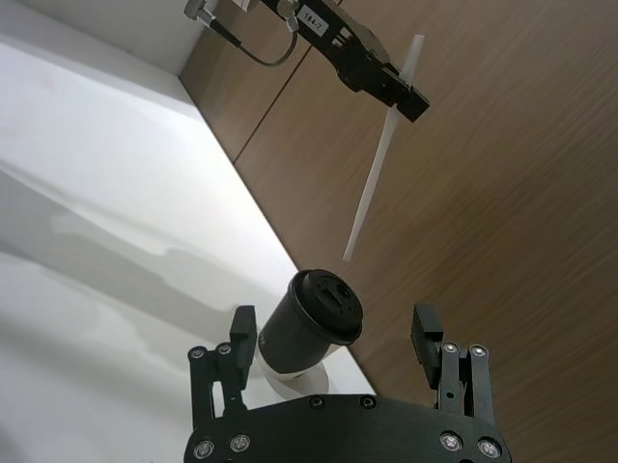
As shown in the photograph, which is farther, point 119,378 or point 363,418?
point 119,378

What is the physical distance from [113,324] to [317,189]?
35.6cm

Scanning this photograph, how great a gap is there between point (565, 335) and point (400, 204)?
23.2 centimetres

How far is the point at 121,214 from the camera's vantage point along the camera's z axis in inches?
17.52

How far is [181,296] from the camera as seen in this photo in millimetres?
406

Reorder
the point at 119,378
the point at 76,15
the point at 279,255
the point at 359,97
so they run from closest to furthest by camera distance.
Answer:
the point at 119,378 < the point at 359,97 < the point at 279,255 < the point at 76,15

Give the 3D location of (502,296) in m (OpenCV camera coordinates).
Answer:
(0.206, 0.070, 0.406)

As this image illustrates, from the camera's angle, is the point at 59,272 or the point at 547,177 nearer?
the point at 59,272

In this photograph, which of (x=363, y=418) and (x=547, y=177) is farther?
(x=547, y=177)

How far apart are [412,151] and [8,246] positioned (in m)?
0.448

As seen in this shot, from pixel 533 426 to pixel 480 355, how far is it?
31.5 cm

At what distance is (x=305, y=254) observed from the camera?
0.597m

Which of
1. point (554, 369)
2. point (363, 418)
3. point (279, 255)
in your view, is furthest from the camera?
point (279, 255)

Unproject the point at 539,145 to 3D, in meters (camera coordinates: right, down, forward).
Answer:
(0.243, -0.092, 0.400)

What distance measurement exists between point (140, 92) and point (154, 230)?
0.401m

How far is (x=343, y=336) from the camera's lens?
36.1cm

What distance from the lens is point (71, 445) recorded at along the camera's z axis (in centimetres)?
25.0

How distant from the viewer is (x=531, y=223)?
0.396 meters

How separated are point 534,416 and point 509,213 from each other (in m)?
0.207

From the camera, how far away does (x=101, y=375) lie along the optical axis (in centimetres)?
29.6

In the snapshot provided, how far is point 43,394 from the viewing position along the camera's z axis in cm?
26.3

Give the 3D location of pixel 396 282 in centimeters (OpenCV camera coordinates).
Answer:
(11.1, 6.5, 49.0)

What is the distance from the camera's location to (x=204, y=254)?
48.5cm
